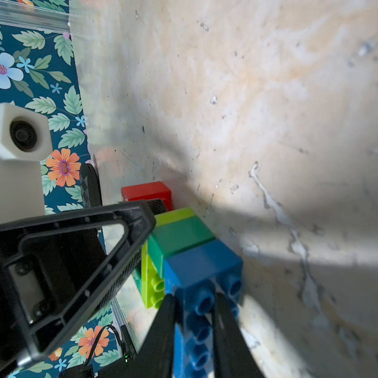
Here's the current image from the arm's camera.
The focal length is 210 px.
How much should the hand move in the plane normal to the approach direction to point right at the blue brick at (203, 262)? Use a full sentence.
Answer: You point straight at the blue brick at (203, 262) after moving 0.6 cm right and 1.6 cm up.
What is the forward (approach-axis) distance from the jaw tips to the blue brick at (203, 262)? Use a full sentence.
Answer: For the fingertips to be even with the blue brick at (203, 262), the arm must advance 0.8 cm.
